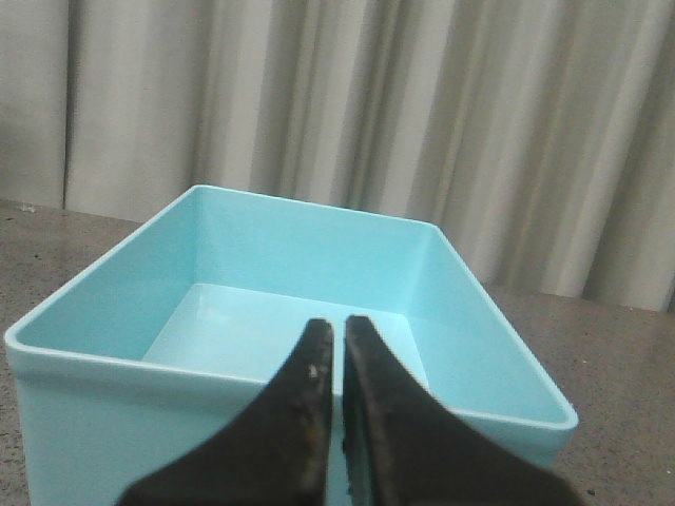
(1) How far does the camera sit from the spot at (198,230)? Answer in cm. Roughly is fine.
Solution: 50
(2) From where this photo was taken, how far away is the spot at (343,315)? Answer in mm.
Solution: 503
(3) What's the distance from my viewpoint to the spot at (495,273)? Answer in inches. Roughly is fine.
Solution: 28
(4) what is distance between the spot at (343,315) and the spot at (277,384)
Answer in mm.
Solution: 427
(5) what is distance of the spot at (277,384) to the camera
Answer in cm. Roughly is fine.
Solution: 8
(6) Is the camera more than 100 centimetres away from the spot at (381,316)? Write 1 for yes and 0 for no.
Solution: 0
